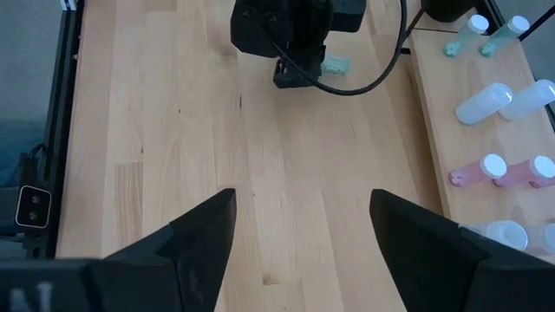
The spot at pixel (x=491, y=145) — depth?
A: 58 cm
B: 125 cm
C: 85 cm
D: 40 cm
D
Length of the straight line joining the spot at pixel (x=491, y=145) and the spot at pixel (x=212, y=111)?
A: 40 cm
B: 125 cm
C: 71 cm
A
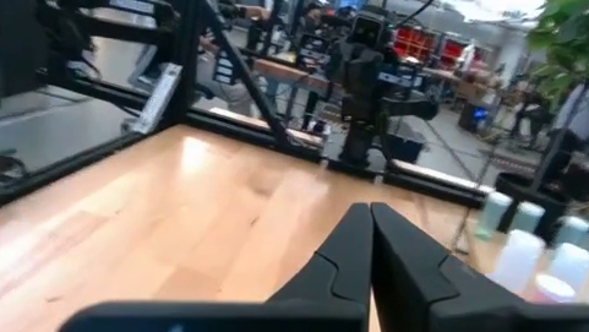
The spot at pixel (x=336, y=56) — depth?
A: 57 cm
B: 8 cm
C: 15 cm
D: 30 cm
A
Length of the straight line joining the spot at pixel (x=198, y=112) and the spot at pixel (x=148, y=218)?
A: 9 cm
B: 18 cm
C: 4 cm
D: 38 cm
D
